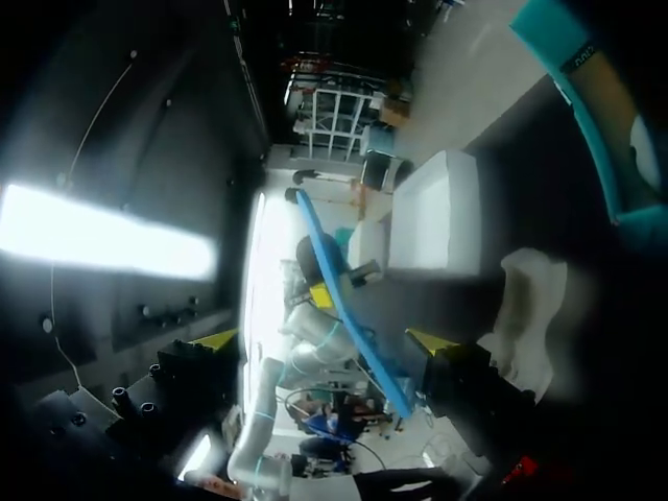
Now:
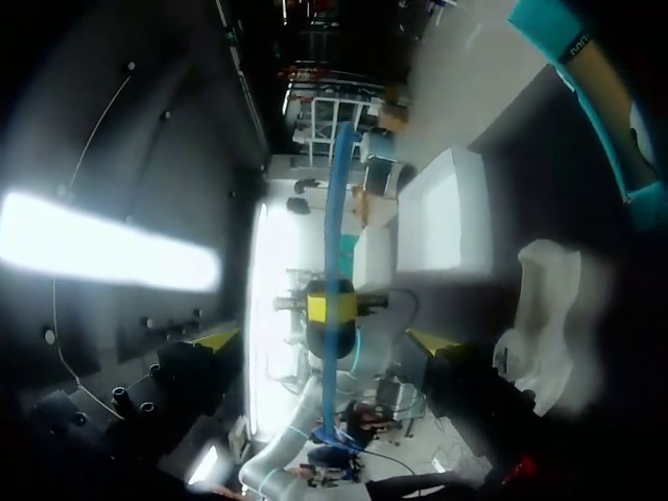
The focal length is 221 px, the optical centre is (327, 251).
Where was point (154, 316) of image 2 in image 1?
[151, 304]
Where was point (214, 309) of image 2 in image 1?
[210, 297]
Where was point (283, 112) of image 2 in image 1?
[284, 102]
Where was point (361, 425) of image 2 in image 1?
[352, 417]
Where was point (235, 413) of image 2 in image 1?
[229, 404]
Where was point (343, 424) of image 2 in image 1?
[335, 415]
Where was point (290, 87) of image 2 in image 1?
[293, 77]
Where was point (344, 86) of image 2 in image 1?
[347, 78]
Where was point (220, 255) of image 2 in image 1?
[217, 244]
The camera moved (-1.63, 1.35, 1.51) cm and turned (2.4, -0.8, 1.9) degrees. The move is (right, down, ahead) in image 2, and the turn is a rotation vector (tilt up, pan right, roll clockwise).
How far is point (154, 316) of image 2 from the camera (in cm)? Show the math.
Match in image 1: (151, 304)
Lens distortion: too large to triangulate
Estimated depth ≈ 235.8 cm
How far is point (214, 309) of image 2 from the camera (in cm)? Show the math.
Match in image 1: (210, 297)
Lens distortion: too large to triangulate
Estimated depth ≈ 425.1 cm
